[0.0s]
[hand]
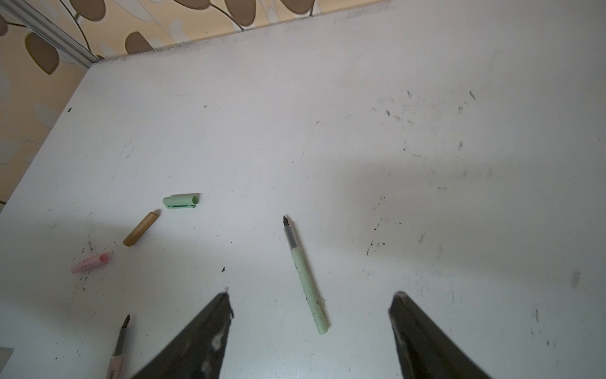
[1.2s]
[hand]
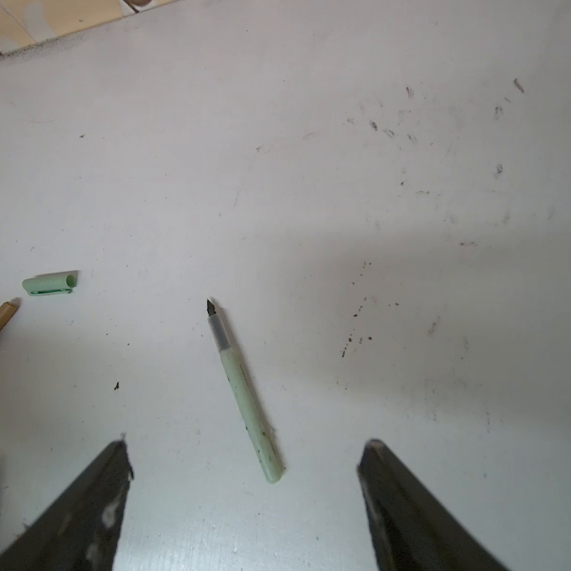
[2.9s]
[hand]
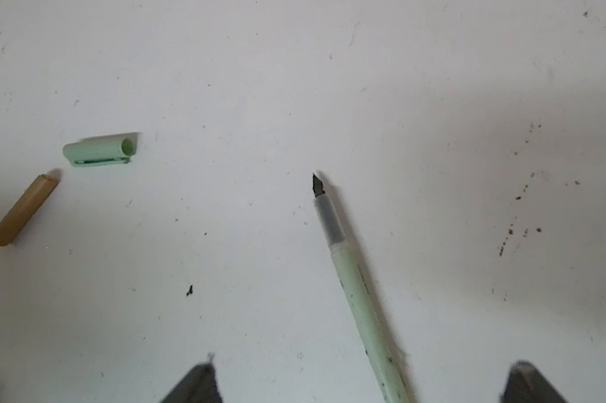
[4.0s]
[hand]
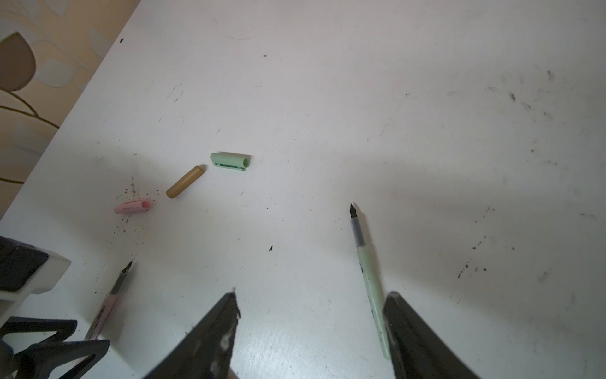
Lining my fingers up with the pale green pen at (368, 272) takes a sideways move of 0.054 meters right.
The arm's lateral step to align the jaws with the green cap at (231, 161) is 0.100 meters left.
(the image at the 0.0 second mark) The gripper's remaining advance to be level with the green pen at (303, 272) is 0.105 meters.
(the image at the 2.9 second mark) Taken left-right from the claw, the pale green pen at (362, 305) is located 0.003 meters right.
